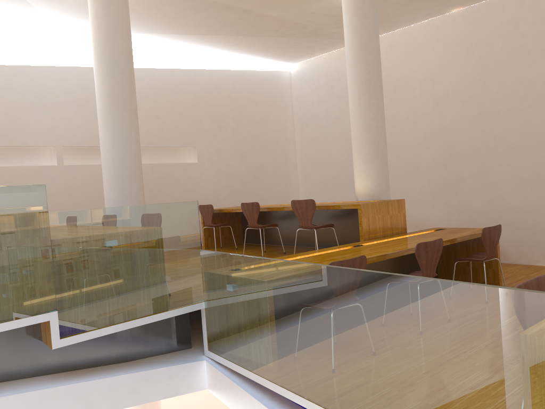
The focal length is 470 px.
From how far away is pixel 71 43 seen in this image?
6.71 meters

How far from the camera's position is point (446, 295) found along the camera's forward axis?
6.04 feet

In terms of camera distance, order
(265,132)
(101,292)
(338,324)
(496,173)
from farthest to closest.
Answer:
(265,132) → (496,173) → (101,292) → (338,324)

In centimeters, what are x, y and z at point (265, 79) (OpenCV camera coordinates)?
(-12, -234, 880)

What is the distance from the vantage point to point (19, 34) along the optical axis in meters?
6.29

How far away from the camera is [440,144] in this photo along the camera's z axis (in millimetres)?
6859

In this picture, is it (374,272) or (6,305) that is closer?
(374,272)

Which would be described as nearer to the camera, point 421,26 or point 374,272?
point 374,272

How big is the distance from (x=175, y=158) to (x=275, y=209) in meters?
2.65

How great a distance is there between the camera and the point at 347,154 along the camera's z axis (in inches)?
324

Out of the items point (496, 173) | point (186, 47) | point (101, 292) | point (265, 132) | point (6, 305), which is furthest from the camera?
point (265, 132)

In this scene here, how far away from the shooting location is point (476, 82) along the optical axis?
638 centimetres

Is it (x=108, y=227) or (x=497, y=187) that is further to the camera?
(x=497, y=187)

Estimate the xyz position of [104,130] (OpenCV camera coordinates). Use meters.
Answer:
(-1.80, -0.79, 5.07)

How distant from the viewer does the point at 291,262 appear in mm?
2648

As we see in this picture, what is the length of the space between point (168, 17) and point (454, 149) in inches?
171

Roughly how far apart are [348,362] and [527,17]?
543cm

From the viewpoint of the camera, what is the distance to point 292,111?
9.21 m

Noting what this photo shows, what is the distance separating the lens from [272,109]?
29.2 feet

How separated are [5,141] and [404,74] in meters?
5.69

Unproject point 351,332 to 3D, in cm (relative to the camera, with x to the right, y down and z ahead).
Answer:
(38, 62, 230)

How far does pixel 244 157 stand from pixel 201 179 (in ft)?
3.17

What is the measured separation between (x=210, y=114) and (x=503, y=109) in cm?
447
